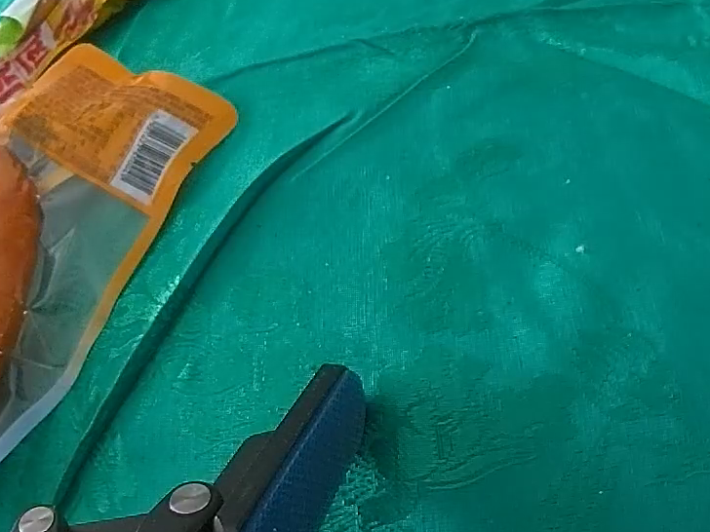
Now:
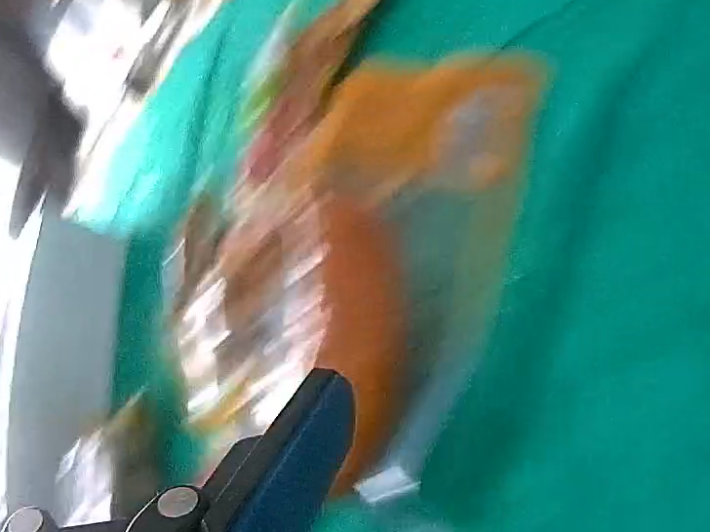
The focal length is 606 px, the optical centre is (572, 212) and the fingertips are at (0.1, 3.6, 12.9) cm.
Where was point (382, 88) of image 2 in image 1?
[90, 76]
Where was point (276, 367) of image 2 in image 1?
out of view
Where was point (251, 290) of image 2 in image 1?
out of view
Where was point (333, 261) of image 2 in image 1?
out of view
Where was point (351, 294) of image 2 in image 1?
out of view
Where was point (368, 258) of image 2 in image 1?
[0, 245]
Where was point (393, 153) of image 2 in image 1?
[69, 145]
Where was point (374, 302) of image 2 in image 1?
out of view
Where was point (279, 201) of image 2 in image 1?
out of view
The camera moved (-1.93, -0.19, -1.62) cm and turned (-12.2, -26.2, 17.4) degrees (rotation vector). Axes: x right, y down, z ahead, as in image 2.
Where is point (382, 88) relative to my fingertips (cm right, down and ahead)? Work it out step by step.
Match in image 1: (90, 76)
Lens distortion: too large to triangulate
Depth by eye ~ 24.2 cm
Right of the camera ~ -8.0 cm
Down from the camera ~ -5.2 cm
From the fingertips = (right, down, depth) - fingertips = (-8.0, -5.2, 24.2) - (0.1, 3.6, 12.9) = (-8.1, -8.8, 11.3) cm
Would the fingertips close on that exact spot? no
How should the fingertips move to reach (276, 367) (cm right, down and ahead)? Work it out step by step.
Match in image 1: out of view, so can't triangulate
Depth by eye ~ 18.3 cm
Right of the camera ~ -10.1 cm
Down from the camera ~ 5.3 cm
From the fingertips = (right, down, depth) - fingertips = (-10.1, 5.3, 18.3) - (0.1, 3.6, 12.9) = (-10.2, 1.7, 5.4) cm
Would the fingertips close on that exact spot? no
